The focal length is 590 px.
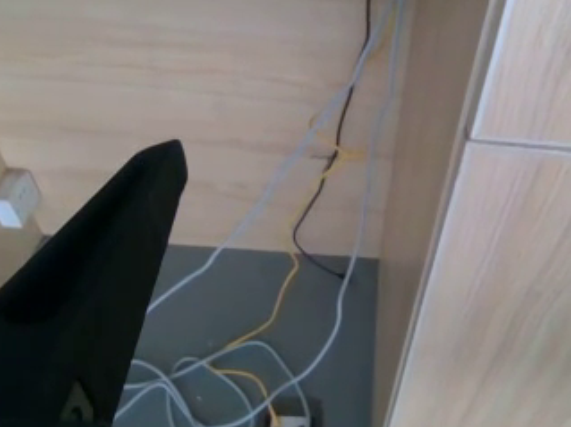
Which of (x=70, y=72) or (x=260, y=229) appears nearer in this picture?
(x=70, y=72)

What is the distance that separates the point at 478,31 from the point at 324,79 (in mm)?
674

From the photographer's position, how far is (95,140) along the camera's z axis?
3.868 feet

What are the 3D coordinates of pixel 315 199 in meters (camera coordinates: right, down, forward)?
(0.065, -0.025, 1.202)

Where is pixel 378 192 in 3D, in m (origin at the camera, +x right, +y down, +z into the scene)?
(0.183, -0.038, 1.153)

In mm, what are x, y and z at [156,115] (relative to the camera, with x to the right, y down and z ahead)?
(-219, -171, 1101)

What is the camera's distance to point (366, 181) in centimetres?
113.4

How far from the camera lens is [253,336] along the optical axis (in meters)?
1.230

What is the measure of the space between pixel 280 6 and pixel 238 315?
63.8 cm

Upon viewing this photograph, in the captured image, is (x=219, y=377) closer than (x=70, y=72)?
No

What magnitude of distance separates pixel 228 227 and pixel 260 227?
70 mm

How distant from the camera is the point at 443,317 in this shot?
1.724 feet

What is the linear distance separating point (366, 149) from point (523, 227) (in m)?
0.671

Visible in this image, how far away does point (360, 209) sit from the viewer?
1204mm

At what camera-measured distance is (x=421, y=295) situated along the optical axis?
50.4 centimetres

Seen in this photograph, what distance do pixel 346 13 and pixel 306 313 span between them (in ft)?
2.050

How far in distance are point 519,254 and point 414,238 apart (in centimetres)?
14.0

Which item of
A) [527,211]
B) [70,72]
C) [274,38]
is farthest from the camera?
[70,72]

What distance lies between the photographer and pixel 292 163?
1.135m

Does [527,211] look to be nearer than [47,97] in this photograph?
Yes

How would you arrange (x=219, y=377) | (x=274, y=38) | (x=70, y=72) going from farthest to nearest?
1. (x=219, y=377)
2. (x=70, y=72)
3. (x=274, y=38)

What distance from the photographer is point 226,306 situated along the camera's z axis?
1.275 metres

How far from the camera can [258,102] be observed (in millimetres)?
1038
